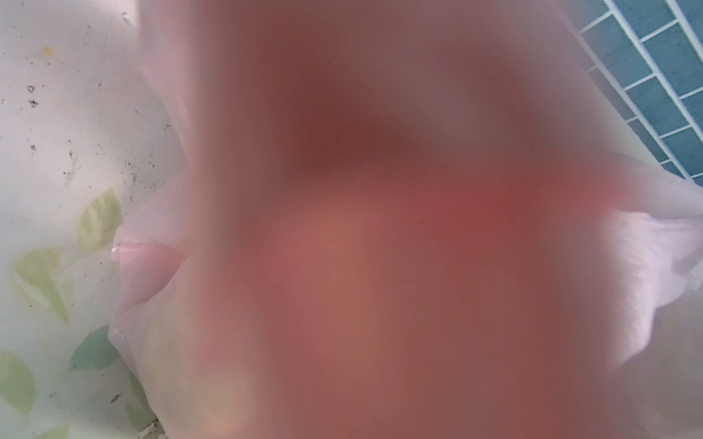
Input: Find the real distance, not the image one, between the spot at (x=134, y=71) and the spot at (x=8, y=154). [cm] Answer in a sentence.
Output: The spot at (x=134, y=71) and the spot at (x=8, y=154) sit about 7.4 centimeters from each other.
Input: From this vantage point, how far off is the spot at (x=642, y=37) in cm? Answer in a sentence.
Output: From the viewpoint of this photo, the spot at (x=642, y=37) is 62.2 centimeters away.
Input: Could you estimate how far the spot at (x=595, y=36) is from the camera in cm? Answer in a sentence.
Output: The camera's distance to the spot at (x=595, y=36) comes out to 62.5 centimeters.
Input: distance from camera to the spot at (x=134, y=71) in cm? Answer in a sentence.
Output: The z-distance from the camera to the spot at (x=134, y=71) is 19.6 centimeters.
